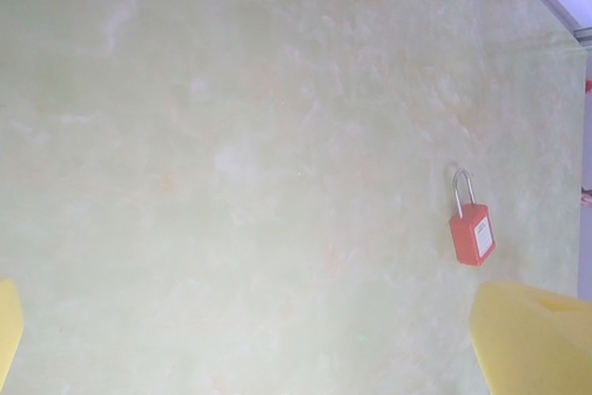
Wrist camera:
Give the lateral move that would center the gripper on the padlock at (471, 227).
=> 0.20 m right.
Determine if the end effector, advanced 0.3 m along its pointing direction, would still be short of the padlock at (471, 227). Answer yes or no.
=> No.
